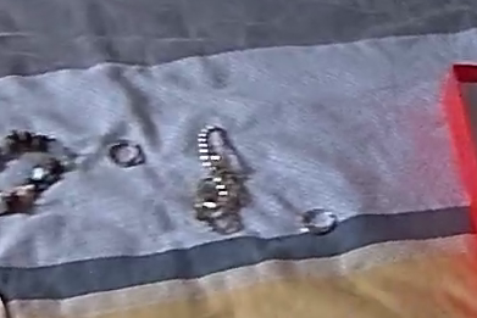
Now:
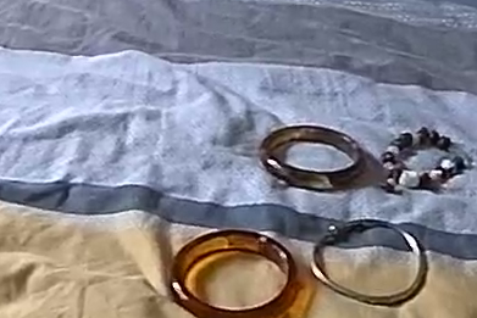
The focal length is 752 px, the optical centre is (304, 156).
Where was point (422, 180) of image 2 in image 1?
[10, 202]
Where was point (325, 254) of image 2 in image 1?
out of view
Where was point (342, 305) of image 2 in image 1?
out of view
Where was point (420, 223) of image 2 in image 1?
[5, 263]
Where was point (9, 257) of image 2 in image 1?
out of view
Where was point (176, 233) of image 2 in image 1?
out of view
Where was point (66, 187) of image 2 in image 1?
out of view
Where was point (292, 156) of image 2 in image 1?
out of view
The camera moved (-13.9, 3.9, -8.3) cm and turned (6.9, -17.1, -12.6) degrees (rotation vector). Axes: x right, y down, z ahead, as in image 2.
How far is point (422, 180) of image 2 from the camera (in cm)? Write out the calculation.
Same point in image 1: (10, 202)
Lens distortion: too large to triangulate
Depth by eye ≈ 54.4 cm
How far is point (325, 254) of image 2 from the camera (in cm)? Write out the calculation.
Same point in image 1: out of view, so can't triangulate
Depth by eye ≈ 47.2 cm
